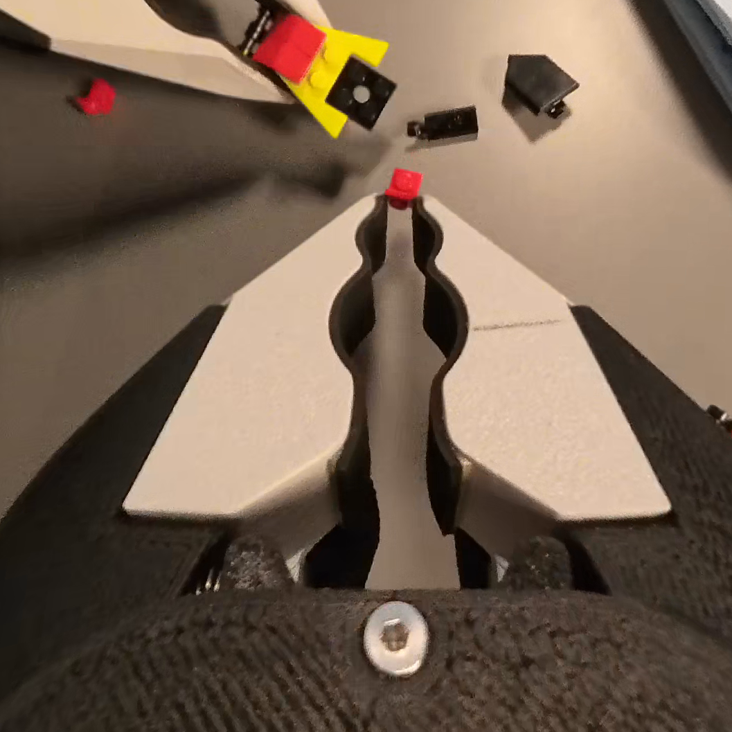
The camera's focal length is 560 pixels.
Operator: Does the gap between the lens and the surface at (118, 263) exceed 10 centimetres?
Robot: yes
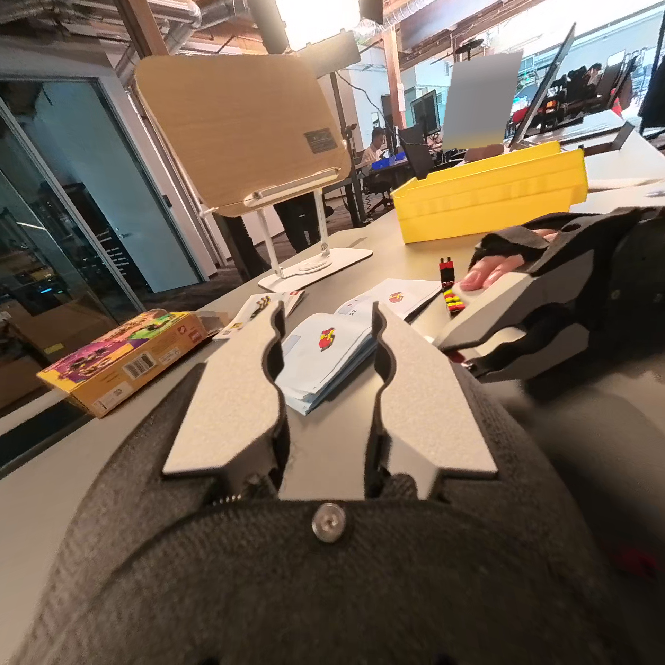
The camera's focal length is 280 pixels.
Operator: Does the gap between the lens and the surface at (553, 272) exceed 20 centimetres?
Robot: no
